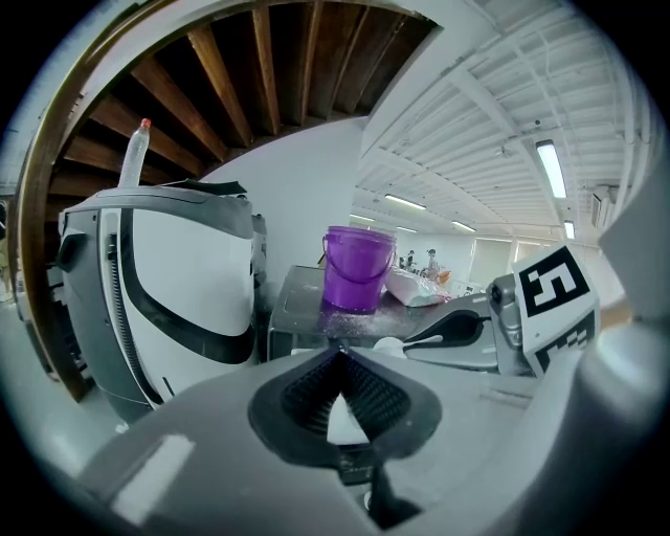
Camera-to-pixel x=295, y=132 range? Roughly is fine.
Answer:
122 centimeters
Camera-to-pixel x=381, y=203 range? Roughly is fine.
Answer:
407 centimeters
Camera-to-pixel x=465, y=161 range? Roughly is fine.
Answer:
167 centimeters
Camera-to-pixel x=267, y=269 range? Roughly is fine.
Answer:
153 centimeters
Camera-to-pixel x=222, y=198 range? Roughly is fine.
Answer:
35 centimeters
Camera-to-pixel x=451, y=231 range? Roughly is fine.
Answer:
461 centimeters
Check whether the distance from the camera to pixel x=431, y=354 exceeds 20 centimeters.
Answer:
no
